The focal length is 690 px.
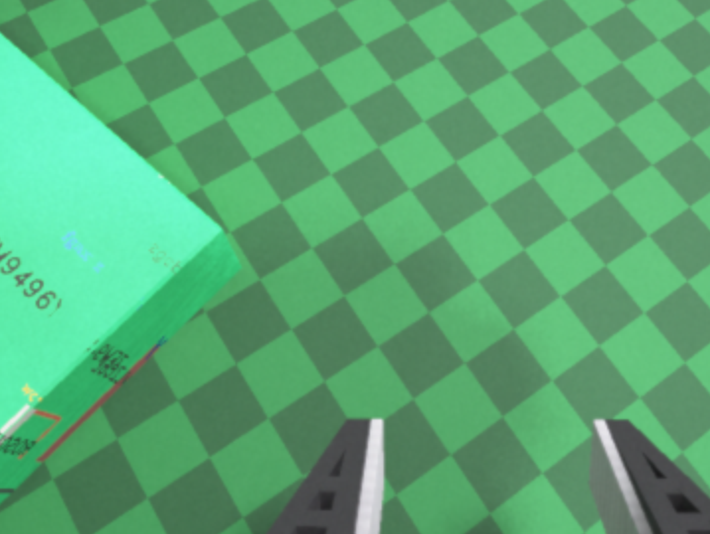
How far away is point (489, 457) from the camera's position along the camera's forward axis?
0.513 ft

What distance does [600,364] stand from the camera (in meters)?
0.162

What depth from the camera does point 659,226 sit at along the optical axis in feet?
0.570

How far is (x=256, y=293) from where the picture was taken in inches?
6.69

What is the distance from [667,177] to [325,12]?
106mm

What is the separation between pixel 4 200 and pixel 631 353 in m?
0.144

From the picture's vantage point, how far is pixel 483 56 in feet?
0.627

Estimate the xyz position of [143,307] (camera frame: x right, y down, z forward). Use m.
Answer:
(-0.042, 0.008, 0.144)

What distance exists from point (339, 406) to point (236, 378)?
0.025 m

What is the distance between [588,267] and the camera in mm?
170

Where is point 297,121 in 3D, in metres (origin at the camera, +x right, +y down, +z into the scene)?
(-0.015, -0.039, 0.185)

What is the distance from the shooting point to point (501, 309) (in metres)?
0.167

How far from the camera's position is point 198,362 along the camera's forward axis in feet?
0.540

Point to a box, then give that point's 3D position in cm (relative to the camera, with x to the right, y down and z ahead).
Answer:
(20,267), at (-6.7, 0.0, 14.4)
